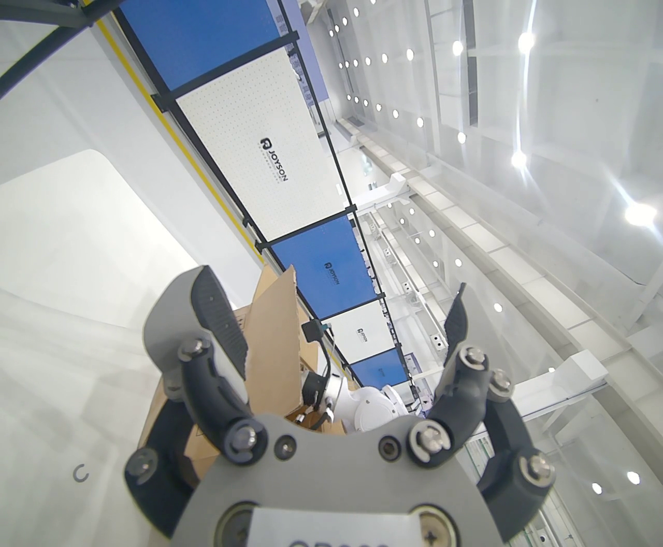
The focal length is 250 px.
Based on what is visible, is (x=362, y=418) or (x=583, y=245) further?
(x=583, y=245)

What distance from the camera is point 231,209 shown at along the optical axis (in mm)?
2550

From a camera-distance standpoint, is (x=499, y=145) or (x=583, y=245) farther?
(x=499, y=145)

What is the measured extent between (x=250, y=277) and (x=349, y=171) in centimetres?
640.6

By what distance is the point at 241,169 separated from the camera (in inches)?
91.68

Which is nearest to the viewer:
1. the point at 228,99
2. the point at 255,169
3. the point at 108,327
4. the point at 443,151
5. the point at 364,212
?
the point at 108,327

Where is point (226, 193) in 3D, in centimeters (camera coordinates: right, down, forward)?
(-114.8, -82.9, 252.6)

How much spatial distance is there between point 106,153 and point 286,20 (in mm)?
1560

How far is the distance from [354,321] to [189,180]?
3.008 meters

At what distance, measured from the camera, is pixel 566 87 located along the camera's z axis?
2820 mm

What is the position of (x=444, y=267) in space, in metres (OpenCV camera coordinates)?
(3.172, -0.201, 7.303)

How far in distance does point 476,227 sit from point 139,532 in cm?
688.7

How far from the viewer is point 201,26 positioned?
162.5 centimetres

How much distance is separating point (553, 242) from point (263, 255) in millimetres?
5045

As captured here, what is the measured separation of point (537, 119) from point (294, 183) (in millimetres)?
3758

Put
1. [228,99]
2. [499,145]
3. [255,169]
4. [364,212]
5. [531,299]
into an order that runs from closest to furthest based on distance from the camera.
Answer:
[228,99] < [255,169] < [499,145] < [531,299] < [364,212]

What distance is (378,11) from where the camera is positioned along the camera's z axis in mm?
5176

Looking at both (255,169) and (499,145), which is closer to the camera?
(255,169)

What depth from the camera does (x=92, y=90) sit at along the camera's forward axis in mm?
1267

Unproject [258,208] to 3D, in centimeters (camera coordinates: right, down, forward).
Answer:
(-83.9, -69.9, 262.3)

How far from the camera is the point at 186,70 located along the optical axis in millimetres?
1781

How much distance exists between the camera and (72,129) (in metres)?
1.082

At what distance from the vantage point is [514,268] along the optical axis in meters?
5.222
